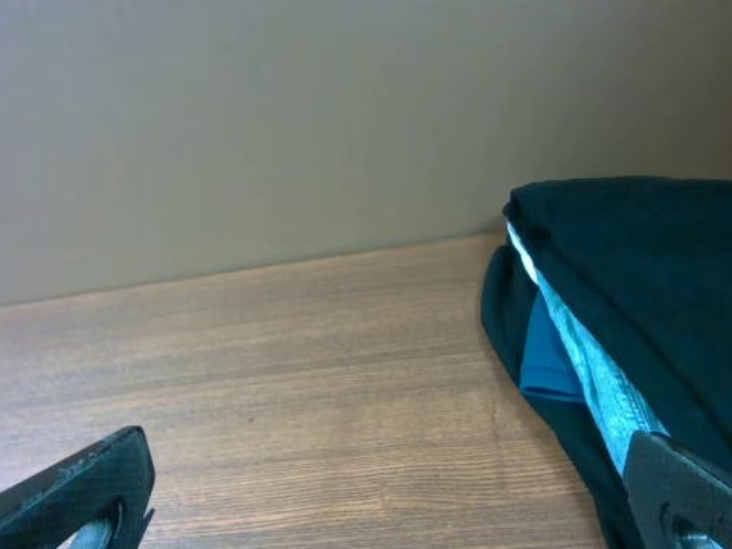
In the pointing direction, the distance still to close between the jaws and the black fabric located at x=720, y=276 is nine inches.
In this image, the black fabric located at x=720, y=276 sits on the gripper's right.
